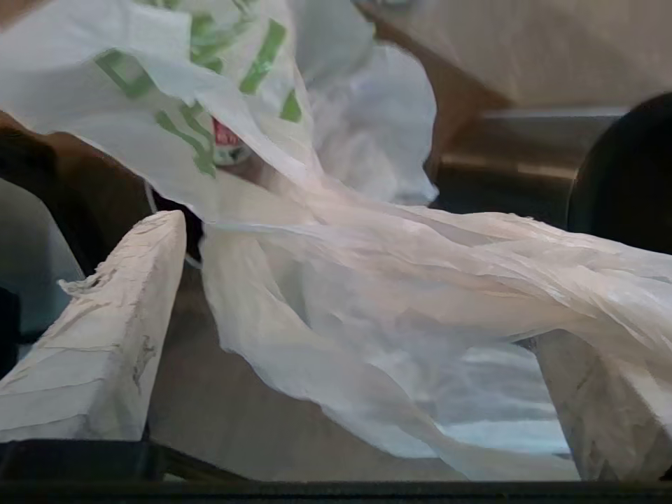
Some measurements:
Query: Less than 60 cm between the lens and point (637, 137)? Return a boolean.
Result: true
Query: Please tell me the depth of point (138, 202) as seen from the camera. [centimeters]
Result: From the lens, point (138, 202) is about 64.5 cm away.
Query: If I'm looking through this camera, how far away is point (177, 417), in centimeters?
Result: Point (177, 417) sits 76.0 cm from the camera.
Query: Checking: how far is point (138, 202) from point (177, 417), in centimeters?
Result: Between point (138, 202) and point (177, 417), the distance is 37.5 cm.
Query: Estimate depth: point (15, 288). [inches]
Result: In this image, the depth of point (15, 288) is roughly 17.9 in.
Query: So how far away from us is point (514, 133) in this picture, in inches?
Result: The camera is separated from point (514, 133) by 22.2 in.
